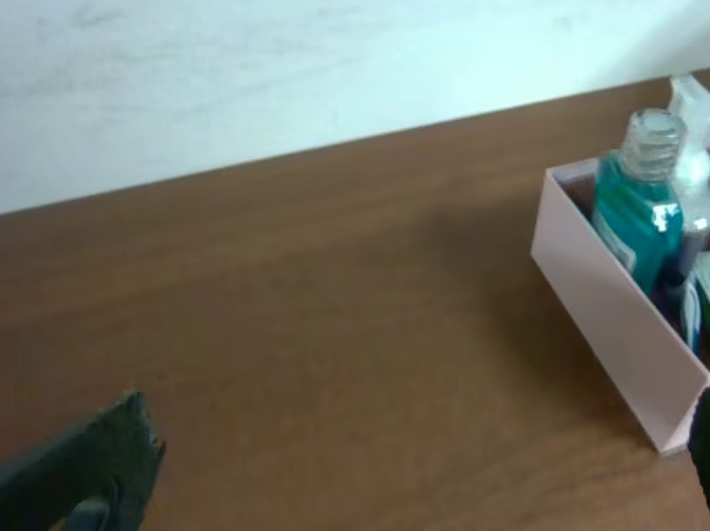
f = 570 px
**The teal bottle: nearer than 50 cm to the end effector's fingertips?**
yep

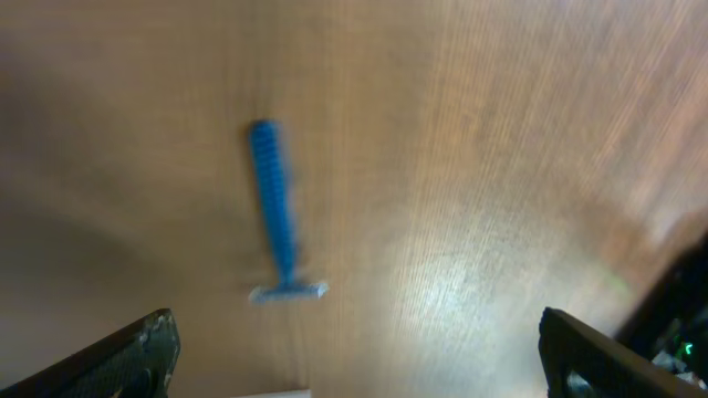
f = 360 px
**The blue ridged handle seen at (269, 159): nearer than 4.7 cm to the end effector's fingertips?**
nope

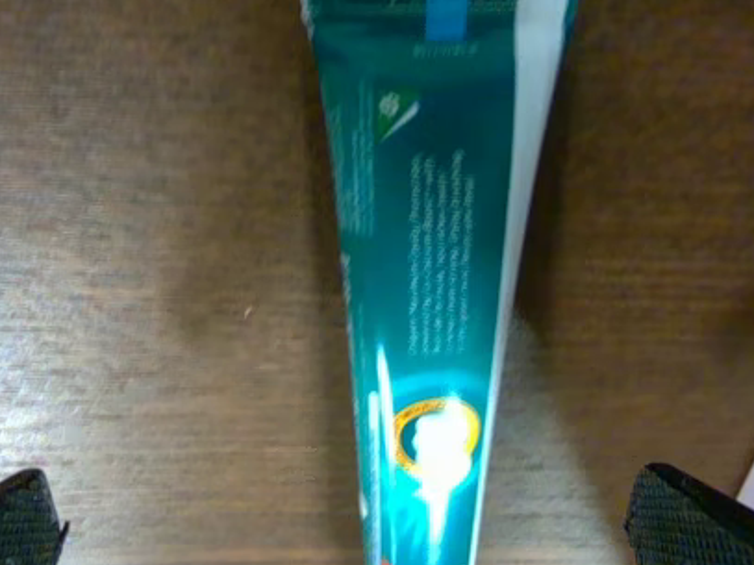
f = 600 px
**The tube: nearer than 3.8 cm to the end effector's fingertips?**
nope

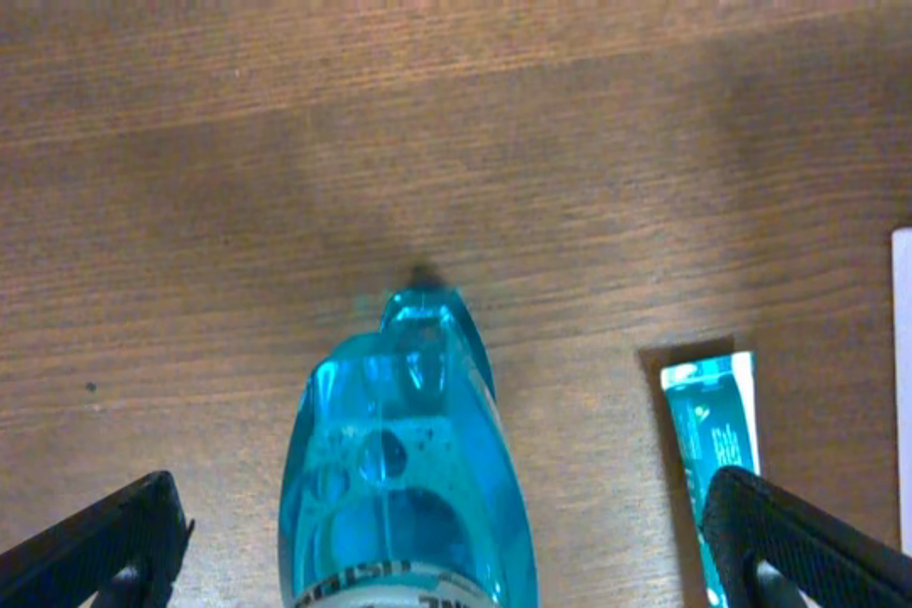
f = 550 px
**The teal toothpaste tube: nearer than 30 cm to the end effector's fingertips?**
yep

